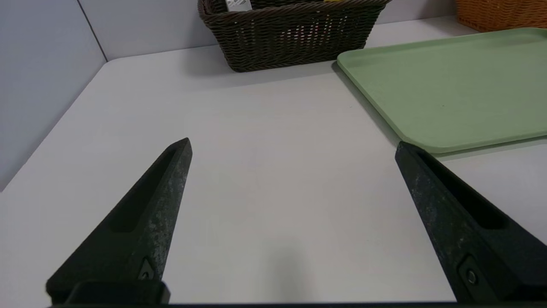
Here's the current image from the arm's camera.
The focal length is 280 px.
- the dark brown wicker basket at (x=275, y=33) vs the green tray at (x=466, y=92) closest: green tray
